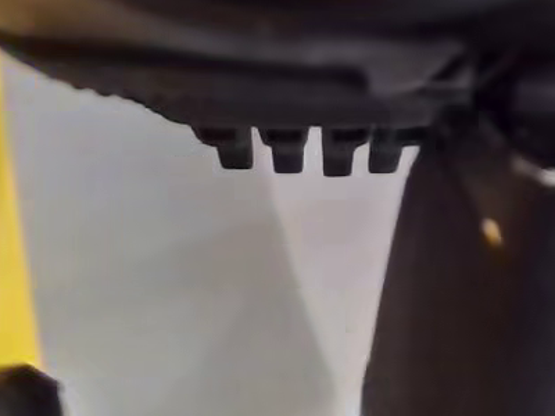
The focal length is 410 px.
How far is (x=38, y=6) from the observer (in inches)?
1.78

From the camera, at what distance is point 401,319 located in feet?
0.199

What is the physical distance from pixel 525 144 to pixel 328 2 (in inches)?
1.04

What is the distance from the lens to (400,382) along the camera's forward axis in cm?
6.2

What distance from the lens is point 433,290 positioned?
5.3cm

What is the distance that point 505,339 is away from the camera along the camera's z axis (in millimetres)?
43

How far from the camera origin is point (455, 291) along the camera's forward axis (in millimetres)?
49

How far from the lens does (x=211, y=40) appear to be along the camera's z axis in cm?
4.3

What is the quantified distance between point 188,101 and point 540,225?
43 millimetres

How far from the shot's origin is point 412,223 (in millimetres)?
58

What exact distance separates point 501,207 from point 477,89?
0.54 inches

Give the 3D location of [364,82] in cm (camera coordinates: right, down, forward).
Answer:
(1.0, -1.4, 4.5)

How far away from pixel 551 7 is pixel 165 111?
0.052 metres

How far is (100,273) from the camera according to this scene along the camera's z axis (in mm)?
689

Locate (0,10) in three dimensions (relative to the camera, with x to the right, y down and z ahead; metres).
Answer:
(-0.030, -0.021, 0.048)

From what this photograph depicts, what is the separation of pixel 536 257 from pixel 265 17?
0.036m

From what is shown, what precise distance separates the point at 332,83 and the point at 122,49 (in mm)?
23

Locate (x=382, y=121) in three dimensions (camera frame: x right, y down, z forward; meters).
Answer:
(0.014, -0.011, 0.053)
